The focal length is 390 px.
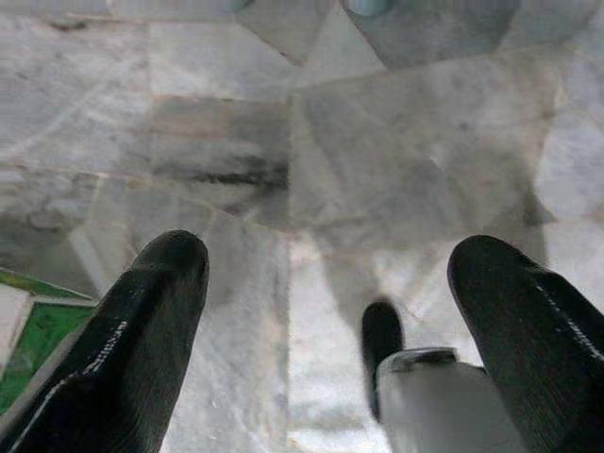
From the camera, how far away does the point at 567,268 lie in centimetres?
64.5

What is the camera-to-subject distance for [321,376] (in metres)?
0.653

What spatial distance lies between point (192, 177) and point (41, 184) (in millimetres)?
309

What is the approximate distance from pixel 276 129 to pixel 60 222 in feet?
1.481

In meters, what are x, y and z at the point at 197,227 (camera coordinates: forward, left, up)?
(0.702, 0.199, -0.004)

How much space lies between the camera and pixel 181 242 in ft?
0.303

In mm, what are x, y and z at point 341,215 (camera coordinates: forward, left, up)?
(681, -61, 18)

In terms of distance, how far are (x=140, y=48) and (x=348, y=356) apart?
0.718 metres

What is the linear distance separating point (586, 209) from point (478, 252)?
708 millimetres

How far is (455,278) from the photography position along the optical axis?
0.335 ft

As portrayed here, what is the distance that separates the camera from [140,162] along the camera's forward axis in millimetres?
730

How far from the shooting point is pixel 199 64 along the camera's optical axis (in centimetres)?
74.6

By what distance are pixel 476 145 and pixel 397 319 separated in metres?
0.333

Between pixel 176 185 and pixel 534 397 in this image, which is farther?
pixel 176 185

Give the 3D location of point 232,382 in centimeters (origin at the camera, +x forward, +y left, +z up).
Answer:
(66.4, 12.9, -27.1)

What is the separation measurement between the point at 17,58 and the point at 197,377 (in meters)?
0.764

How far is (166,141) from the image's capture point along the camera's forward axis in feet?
2.394

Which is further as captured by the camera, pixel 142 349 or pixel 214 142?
pixel 214 142

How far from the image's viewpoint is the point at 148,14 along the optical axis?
0.782 metres

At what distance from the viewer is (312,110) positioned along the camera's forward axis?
70.8 cm
